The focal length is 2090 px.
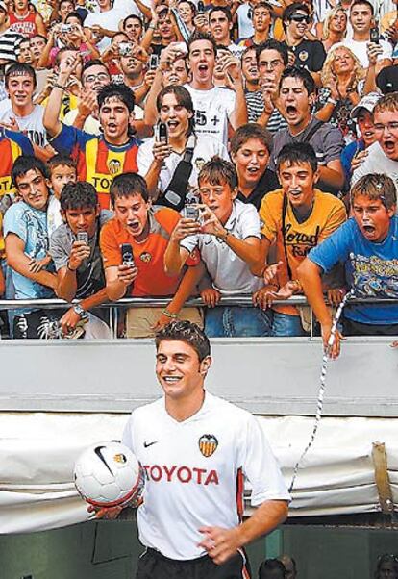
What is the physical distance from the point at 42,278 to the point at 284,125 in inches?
93.9

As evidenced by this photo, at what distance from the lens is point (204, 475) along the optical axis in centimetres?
875

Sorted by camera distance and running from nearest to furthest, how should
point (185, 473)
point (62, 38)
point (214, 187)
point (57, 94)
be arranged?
point (185, 473) → point (214, 187) → point (57, 94) → point (62, 38)

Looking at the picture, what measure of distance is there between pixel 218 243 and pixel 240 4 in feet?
20.3

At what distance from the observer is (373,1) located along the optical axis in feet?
56.4

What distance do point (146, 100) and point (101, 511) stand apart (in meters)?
6.78

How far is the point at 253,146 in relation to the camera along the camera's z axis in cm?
1287

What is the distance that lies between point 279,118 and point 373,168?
2206mm

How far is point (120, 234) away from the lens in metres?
12.6

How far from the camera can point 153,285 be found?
12.7 m

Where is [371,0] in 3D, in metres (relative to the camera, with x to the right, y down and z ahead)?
(1.42, -2.37, 17.16)

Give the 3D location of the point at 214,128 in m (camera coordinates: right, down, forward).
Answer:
(0.11, -1.13, 14.70)

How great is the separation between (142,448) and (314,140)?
4906mm

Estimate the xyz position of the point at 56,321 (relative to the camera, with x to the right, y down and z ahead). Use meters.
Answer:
(-0.90, 0.20, 13.22)

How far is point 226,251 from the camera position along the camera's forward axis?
12.4 metres

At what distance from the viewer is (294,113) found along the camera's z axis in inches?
536

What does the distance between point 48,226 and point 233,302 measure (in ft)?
5.79

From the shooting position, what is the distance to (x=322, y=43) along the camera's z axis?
651 inches

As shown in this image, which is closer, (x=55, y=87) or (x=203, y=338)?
(x=203, y=338)

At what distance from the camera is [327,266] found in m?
11.5

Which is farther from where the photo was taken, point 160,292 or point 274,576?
point 274,576

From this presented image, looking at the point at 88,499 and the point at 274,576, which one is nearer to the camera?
the point at 88,499

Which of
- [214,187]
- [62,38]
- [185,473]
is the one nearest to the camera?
[185,473]
